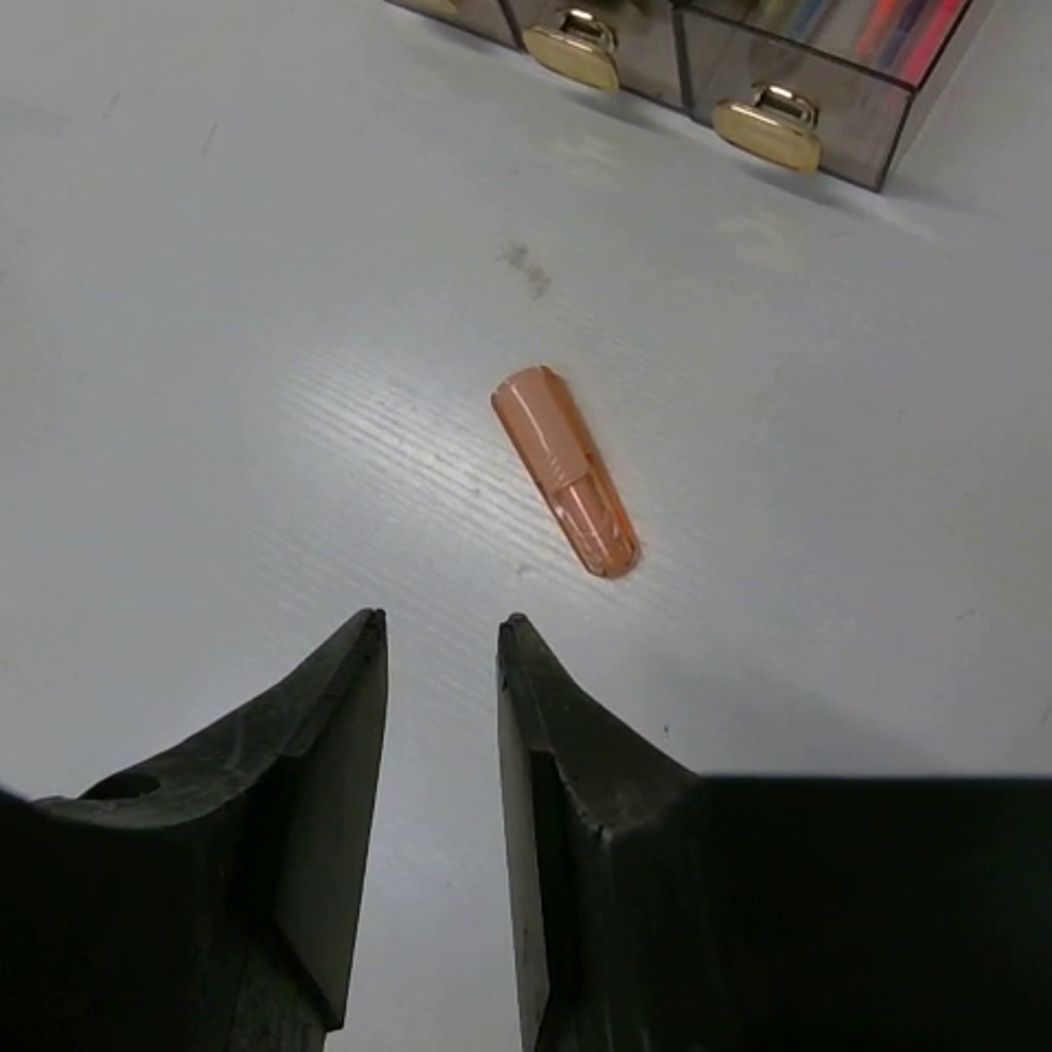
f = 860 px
I'm curious how long the pen is.
a) 233 mm b) 142 mm c) 53 mm d) 87 mm
d) 87 mm
51 mm wide hole, the pen pass or not
a) No b) Yes
b) Yes
Depth of the pen from the viewer?
a) 607 mm b) 322 mm
b) 322 mm
